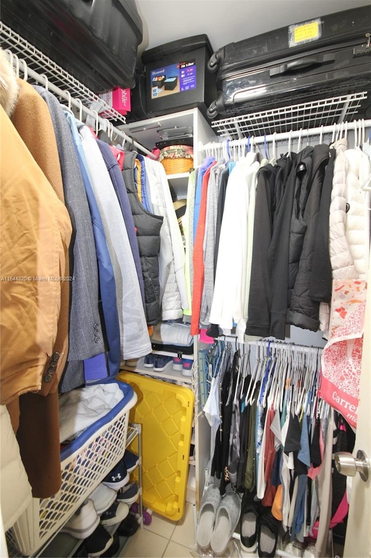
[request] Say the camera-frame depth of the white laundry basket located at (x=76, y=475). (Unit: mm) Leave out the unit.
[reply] 892
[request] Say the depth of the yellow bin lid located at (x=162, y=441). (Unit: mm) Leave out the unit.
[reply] 1367
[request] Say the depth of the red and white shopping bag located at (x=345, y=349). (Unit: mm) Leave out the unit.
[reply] 813
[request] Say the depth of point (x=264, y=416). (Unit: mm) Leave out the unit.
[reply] 1192
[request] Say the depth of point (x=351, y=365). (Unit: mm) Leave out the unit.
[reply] 787
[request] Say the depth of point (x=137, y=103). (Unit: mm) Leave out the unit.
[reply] 1251
